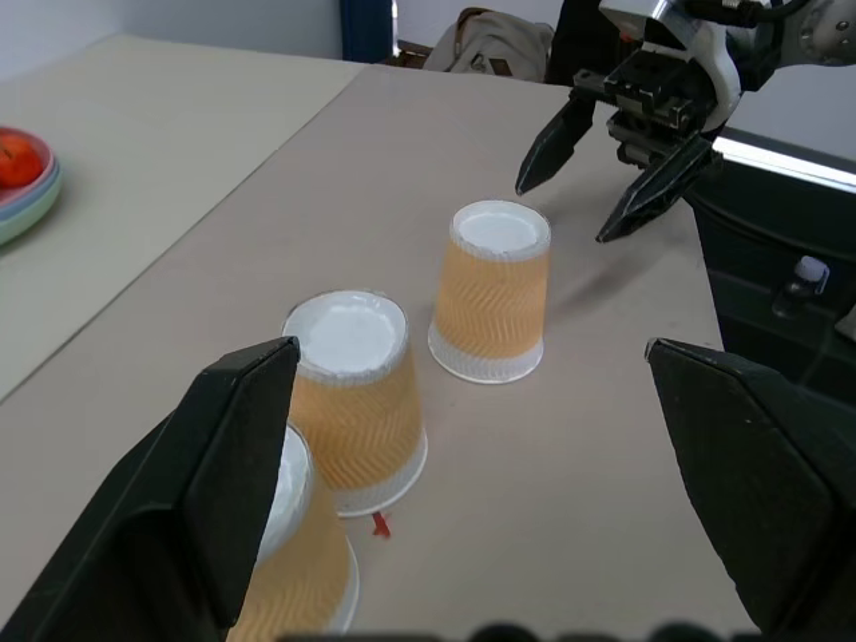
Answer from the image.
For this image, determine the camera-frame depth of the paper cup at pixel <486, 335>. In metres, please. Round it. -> The paper cup at pixel <486, 335> sits 0.29 m from the camera.
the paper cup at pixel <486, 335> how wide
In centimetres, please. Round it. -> Width-wise, the paper cup at pixel <486, 335> comes in at 6 cm.
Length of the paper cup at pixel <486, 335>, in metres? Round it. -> Lengthwise, the paper cup at pixel <486, 335> comes in at around 0.10 m.
